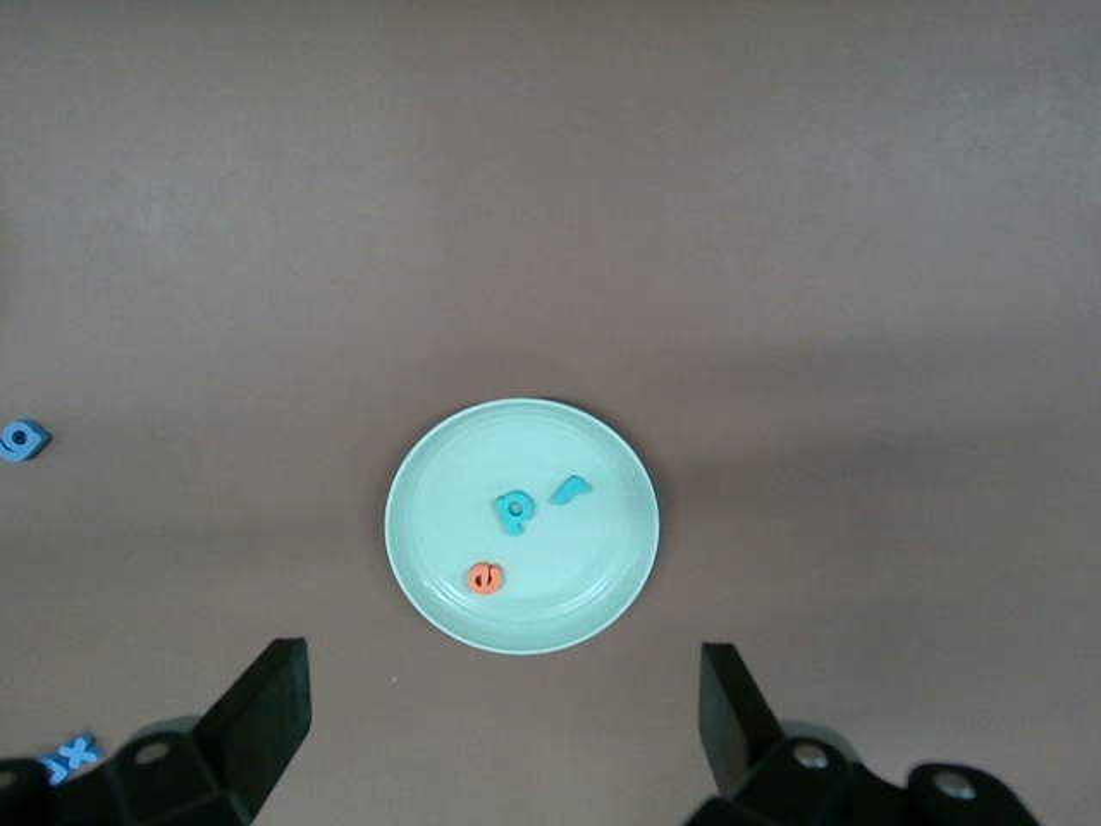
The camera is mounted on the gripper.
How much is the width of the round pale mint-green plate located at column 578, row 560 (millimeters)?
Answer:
197 mm
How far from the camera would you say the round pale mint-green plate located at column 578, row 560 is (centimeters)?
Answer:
51.2 cm
